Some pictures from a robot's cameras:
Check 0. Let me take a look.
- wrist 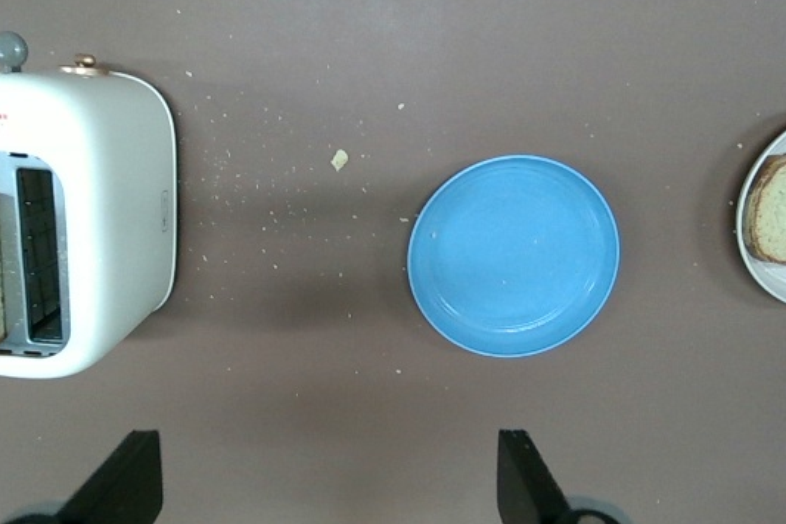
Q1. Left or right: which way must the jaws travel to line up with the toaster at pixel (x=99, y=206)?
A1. Left

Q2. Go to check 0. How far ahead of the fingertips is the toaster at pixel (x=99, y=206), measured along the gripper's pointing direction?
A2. 9.4 inches

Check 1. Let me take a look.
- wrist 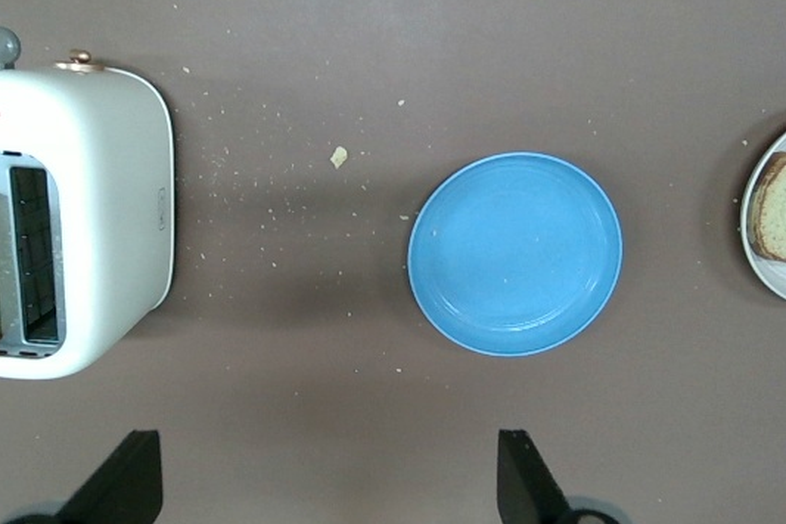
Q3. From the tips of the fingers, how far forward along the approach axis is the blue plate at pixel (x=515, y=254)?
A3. 15.1 inches

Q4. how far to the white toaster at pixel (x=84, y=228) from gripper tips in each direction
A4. 7.2 inches left, 1.6 inches up, 9.0 inches forward

